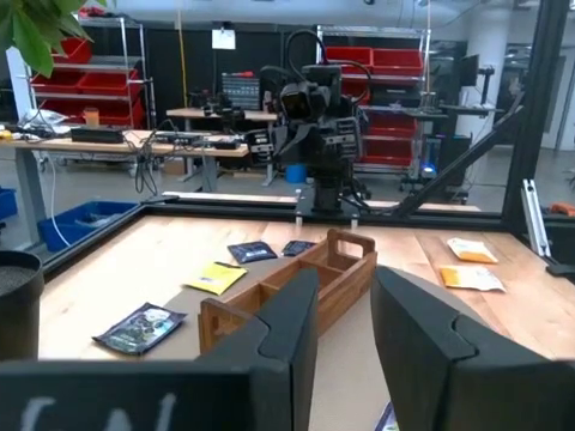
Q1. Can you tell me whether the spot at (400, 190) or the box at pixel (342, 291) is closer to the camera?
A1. The box at pixel (342, 291)

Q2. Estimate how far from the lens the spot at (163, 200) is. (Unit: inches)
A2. 32.5in

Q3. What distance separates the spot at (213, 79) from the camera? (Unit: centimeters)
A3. 461.2cm

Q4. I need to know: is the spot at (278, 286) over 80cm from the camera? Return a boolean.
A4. False

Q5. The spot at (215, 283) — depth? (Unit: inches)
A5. 20.3in

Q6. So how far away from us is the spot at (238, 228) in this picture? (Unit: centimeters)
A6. 73.1cm

